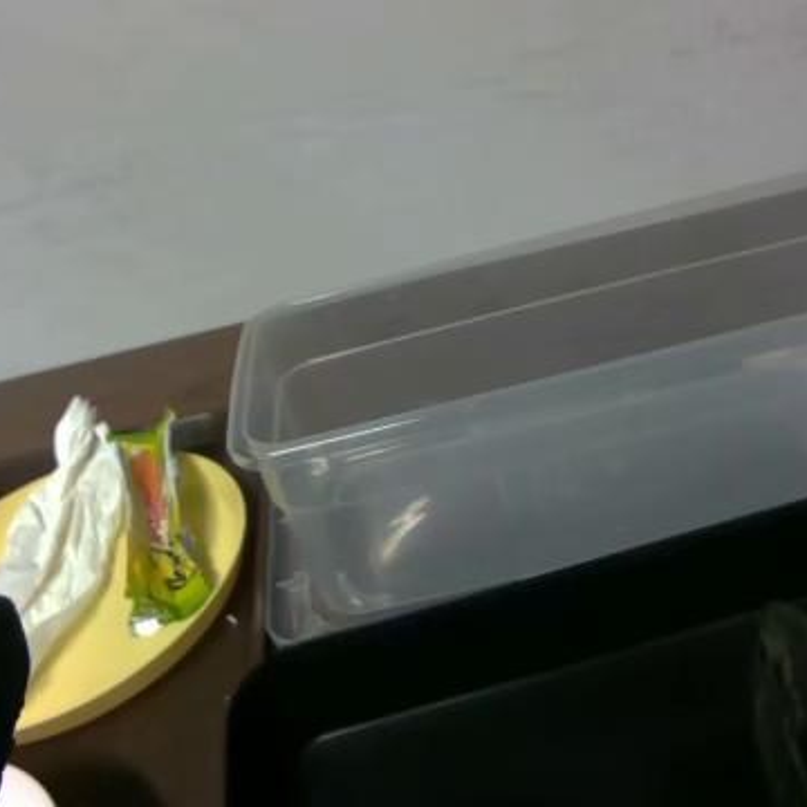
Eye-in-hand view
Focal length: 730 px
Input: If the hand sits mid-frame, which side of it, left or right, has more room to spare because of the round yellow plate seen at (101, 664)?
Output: right
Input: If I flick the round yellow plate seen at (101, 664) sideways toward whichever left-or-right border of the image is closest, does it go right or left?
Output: left
